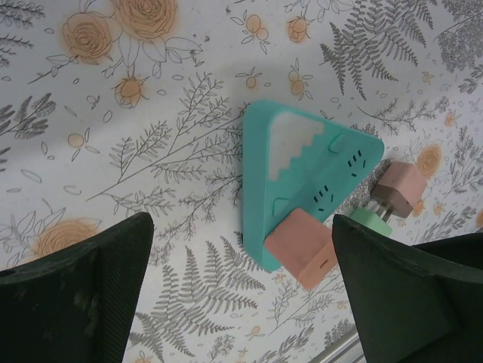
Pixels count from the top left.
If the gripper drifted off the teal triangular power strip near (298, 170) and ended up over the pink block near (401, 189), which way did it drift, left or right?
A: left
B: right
B
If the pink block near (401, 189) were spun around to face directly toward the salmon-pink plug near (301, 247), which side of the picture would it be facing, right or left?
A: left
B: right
A
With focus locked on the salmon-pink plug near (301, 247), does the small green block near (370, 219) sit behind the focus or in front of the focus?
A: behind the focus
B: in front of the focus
A
